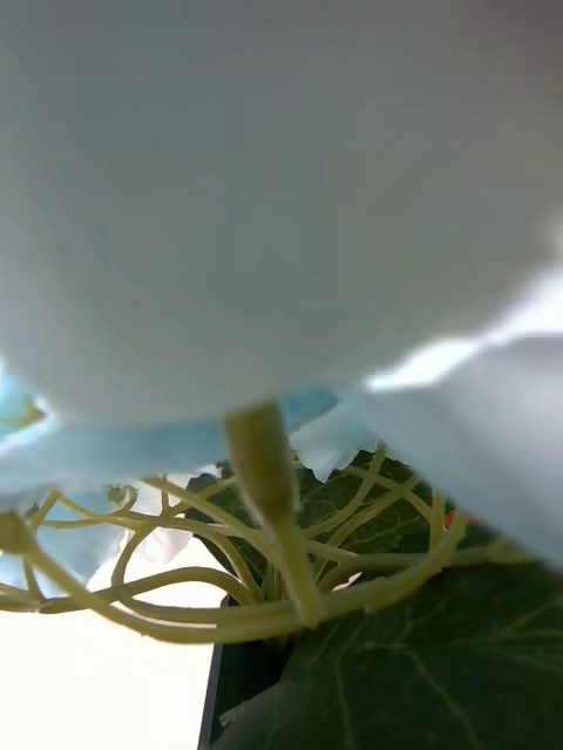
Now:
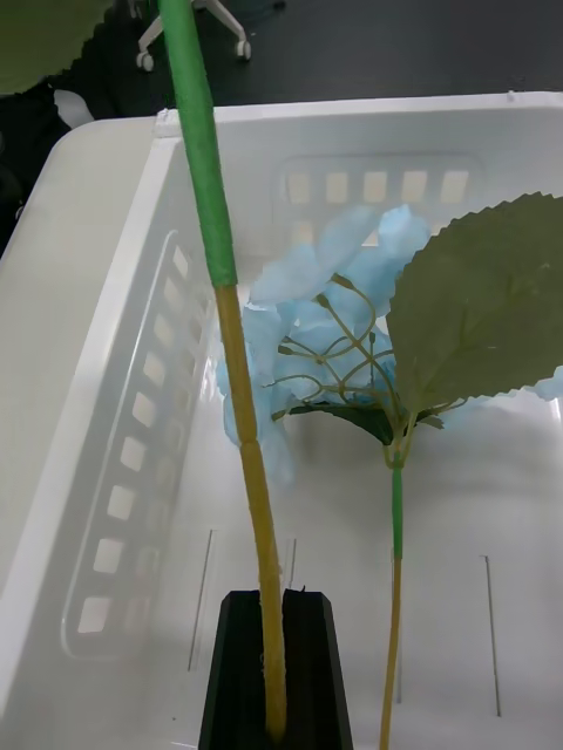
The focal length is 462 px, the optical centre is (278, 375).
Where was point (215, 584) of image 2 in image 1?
out of view
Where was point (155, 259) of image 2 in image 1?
out of view
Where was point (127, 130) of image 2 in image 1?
out of view
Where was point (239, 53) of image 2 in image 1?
out of view
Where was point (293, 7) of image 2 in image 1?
out of view
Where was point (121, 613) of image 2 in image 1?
out of view
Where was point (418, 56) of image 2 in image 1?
out of view
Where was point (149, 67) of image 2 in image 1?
out of view
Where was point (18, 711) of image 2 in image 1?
out of view
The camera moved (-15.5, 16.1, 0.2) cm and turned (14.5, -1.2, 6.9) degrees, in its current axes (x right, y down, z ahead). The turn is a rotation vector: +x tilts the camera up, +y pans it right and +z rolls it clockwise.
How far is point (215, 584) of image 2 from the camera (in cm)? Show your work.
Match in image 1: out of view, so can't triangulate
Estimated depth ≈ 26.8 cm
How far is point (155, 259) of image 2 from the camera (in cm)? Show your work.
Match in image 1: out of view, so can't triangulate
Estimated depth ≈ 26.9 cm
